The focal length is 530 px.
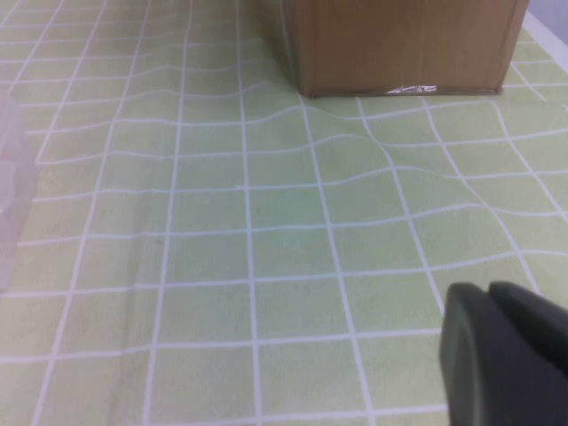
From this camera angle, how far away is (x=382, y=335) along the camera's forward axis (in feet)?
0.84

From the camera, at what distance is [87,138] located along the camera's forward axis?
0.39 metres

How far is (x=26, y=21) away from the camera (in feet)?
1.79

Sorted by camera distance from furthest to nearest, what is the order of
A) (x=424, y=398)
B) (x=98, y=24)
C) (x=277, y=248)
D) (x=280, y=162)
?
(x=98, y=24), (x=280, y=162), (x=277, y=248), (x=424, y=398)

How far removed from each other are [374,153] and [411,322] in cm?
14.2

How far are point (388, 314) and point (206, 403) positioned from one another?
9.7 centimetres

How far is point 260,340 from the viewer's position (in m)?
0.26

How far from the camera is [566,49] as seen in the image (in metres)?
0.48

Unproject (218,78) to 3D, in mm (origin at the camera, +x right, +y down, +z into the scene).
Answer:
(-48, -118, 449)

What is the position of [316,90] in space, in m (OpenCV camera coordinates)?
(0.031, -0.101, 0.421)

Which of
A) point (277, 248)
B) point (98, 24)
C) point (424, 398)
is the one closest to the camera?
point (424, 398)

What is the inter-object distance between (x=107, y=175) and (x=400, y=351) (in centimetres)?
22.0

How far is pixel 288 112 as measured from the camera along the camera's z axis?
0.41 m

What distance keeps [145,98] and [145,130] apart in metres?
0.05

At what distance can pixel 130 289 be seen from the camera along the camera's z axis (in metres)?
0.28

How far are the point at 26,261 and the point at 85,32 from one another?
0.31m

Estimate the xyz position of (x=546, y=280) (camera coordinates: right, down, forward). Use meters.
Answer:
(0.139, 0.032, 0.280)

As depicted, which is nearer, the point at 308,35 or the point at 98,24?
the point at 308,35

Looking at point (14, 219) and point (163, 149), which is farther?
point (163, 149)

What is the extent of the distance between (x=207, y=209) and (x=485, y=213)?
0.17 metres

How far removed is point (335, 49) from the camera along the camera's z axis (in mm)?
398

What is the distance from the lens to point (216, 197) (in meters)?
0.34

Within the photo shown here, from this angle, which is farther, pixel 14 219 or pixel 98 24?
pixel 98 24
